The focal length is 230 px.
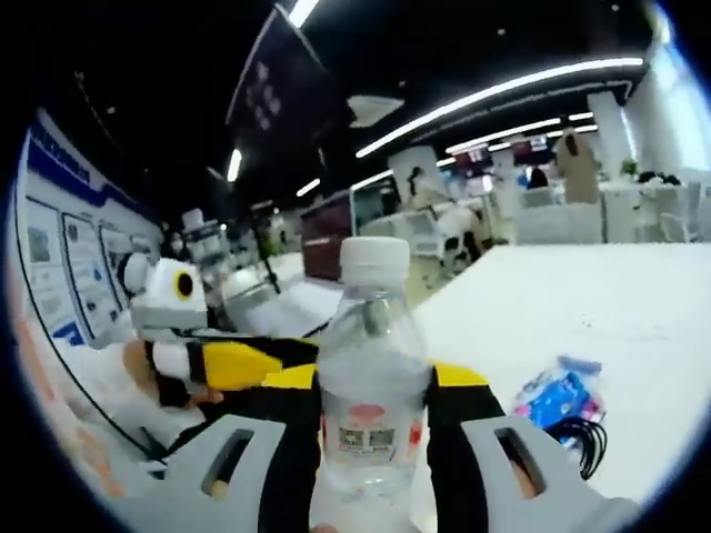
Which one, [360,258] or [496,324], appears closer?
[360,258]

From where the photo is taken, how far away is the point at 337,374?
3.29 inches

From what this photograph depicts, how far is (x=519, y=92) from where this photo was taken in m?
3.213

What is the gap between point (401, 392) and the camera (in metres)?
0.080

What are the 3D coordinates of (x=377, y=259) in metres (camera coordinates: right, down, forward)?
(0.003, 0.000, 0.095)

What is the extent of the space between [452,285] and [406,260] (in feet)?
2.481

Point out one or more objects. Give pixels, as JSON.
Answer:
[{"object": "packet", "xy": [552, 394]}, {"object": "water bottle", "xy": [370, 382]}, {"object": "cable", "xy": [580, 434]}]

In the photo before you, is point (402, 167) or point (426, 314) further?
point (402, 167)

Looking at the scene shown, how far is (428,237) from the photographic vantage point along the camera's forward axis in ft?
9.330

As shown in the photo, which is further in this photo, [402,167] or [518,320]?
[402,167]

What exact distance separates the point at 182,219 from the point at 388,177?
446.6cm

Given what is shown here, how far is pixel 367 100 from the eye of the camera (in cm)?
261.2

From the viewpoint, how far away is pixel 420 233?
2.998 m

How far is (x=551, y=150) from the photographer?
217.8cm

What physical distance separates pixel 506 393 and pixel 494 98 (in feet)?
17.788

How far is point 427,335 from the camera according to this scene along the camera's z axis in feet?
1.832

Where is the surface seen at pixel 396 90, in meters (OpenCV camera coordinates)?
(0.371, -2.312, 2.618)

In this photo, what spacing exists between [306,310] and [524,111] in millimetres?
5720
